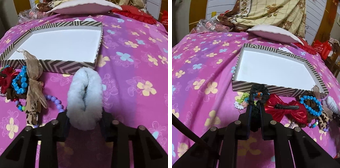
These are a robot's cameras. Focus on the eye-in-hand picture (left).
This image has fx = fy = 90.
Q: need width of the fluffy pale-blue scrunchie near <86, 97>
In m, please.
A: Close to 0.038 m.
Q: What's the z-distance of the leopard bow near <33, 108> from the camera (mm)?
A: Its depth is about 104 mm.
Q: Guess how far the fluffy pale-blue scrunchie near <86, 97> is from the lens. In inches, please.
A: Approximately 3.7 in.
